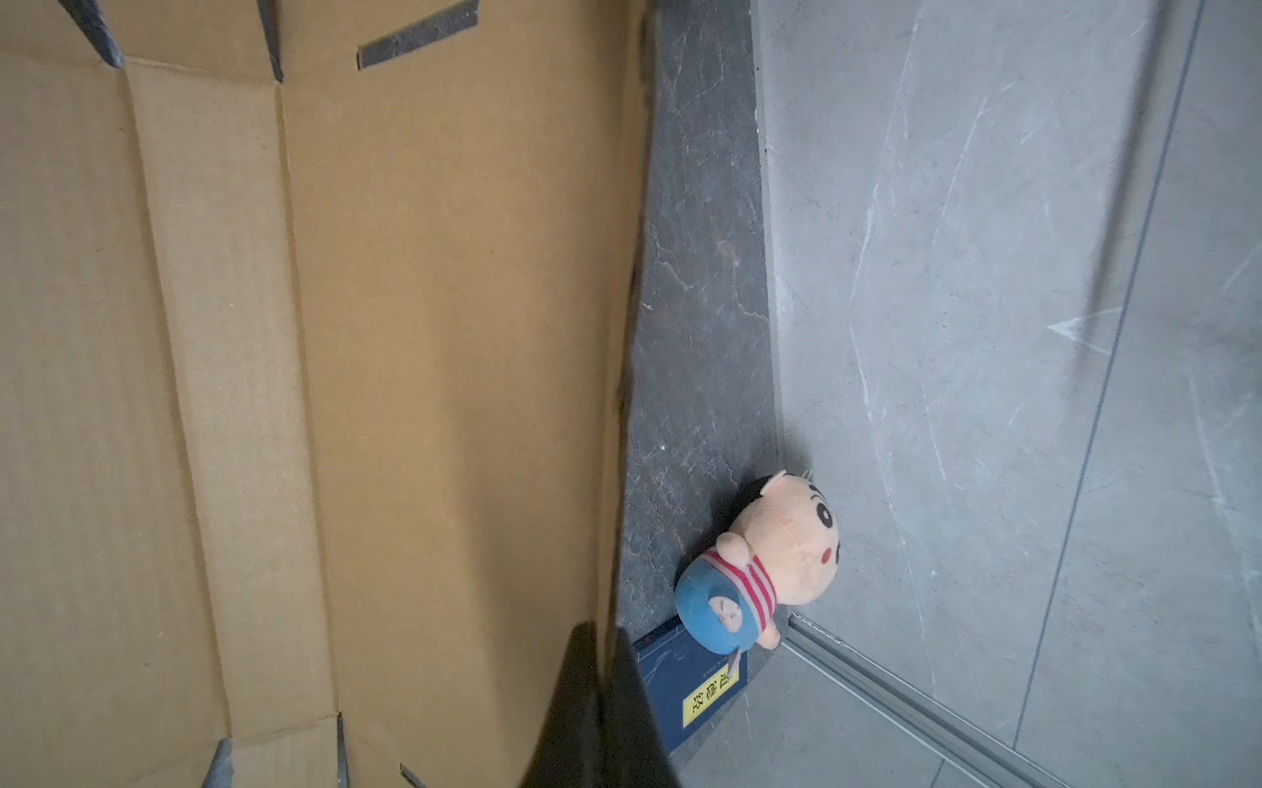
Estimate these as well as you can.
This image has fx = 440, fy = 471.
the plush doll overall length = 157 millimeters.
